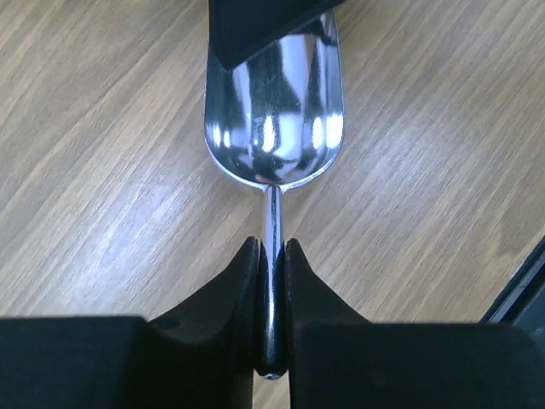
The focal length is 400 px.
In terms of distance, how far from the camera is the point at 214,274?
0.691 ft

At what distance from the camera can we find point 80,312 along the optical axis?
20.7 cm

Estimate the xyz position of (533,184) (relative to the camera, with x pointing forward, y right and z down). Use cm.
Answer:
(22.0, 14.7, -1.1)

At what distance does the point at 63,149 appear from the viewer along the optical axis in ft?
0.664

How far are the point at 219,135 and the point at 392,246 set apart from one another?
11.3cm

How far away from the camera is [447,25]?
212mm

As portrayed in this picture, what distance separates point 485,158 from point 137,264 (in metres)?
0.195

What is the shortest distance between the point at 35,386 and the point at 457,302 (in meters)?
0.228

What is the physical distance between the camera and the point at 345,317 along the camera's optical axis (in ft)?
0.260

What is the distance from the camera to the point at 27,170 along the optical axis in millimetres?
202

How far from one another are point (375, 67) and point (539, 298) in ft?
0.531

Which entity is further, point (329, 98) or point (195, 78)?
point (195, 78)

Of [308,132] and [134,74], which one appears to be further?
[134,74]

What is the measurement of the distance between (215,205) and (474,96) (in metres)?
0.152

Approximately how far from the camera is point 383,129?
0.212 meters

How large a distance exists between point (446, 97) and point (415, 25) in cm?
4.2

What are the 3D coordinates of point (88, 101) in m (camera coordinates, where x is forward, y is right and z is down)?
(0.202, -0.091, -0.051)

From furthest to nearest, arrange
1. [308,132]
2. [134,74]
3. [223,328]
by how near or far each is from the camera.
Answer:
1. [134,74]
2. [308,132]
3. [223,328]

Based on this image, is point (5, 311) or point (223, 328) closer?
point (223, 328)

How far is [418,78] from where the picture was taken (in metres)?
0.212

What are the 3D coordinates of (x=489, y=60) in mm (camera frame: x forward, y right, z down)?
(214, 120, -80)

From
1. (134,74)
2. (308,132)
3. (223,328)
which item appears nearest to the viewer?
(223,328)

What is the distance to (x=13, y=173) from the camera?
0.661 feet
